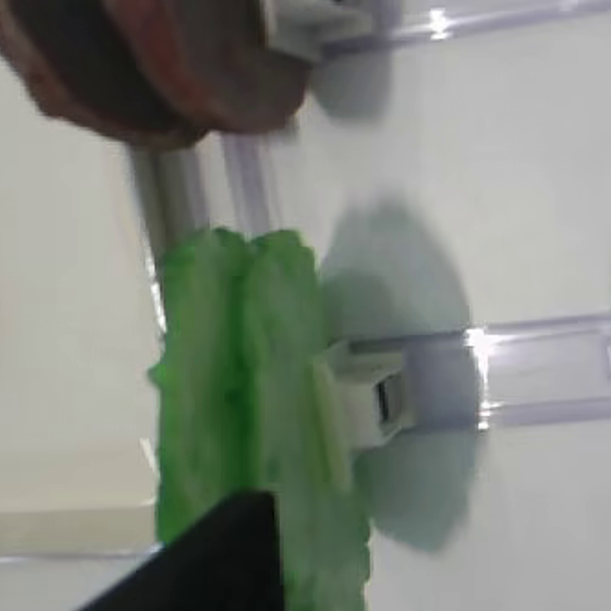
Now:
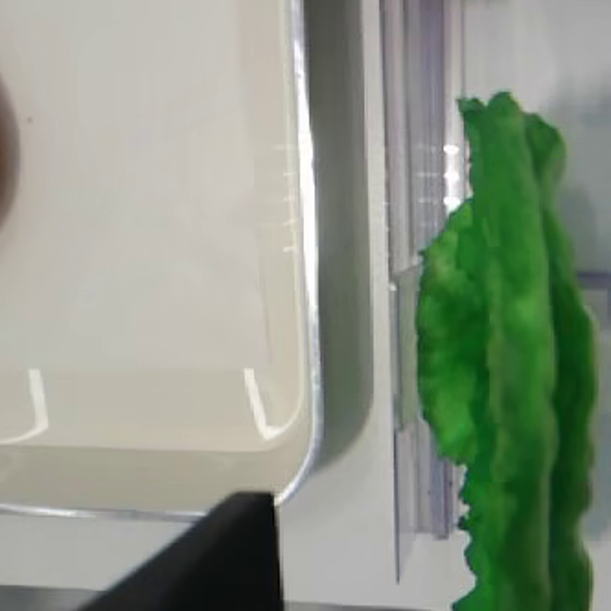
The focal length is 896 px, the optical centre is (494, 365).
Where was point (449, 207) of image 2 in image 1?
hidden
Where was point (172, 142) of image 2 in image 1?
[79, 275]
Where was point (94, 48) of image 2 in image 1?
[19, 214]
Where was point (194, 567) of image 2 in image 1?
on the gripper
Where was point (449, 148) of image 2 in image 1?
hidden
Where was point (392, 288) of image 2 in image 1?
hidden
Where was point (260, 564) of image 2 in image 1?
on the gripper
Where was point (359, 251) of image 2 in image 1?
hidden
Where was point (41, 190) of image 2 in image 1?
out of view
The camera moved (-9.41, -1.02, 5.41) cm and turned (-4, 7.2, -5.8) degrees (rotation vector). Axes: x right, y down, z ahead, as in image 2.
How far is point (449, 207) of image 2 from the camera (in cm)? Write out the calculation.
Match in image 1: hidden, so can't triangulate
Estimated depth ≈ 23.8 cm
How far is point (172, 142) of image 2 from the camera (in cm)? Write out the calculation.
Match in image 1: (79, 275)
Lens distortion: small
Without the rotation = (79, 275) rotated by (4, -7.2, 5.8) degrees = (-57, 152)
Parallax in x = -57 - 172 = -229 px
Pixels from centre = -57 - 494 = -551 px
Depth = (focal length × move right - pixels from centre × move ahead) / parallax = (896 × (-9.41) - (-551) × 5.41) / (-229) = (-8431.36 - (-2980.91)) / (-229) = -5450.45 / (-229) = 23.8 cm
